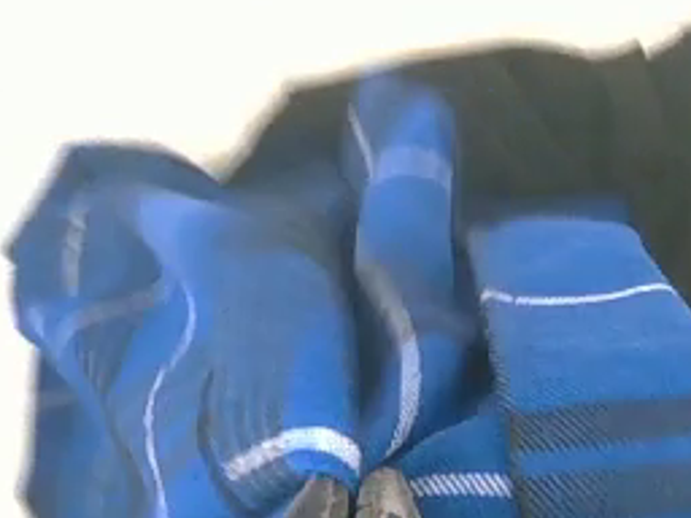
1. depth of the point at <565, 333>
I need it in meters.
0.160 meters
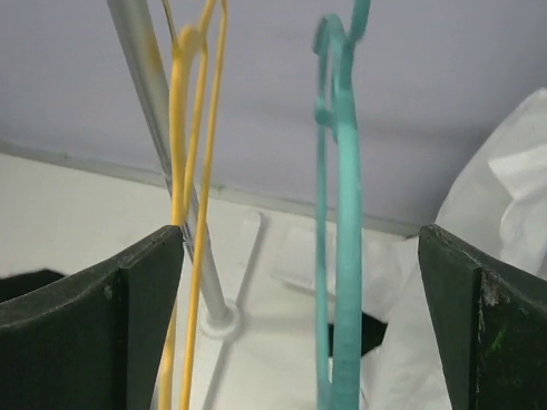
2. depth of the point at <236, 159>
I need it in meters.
0.736 meters
